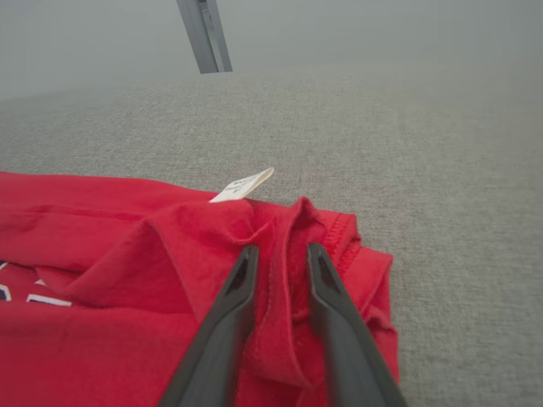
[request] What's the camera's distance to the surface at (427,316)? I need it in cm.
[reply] Maybe 10.8 cm.
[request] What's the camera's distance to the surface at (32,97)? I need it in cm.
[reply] Maybe 38.8 cm.
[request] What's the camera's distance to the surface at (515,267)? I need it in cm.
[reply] Maybe 11.8 cm.
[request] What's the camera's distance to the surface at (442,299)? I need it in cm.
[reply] Maybe 11.2 cm.
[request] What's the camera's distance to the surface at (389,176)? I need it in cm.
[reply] Maybe 16.5 cm.
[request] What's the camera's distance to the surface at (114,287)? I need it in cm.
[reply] Maybe 11.1 cm.
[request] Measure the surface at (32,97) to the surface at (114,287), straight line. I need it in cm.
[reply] Roughly 41.3 cm.
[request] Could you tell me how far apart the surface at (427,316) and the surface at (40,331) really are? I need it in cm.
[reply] Approximately 15.4 cm.
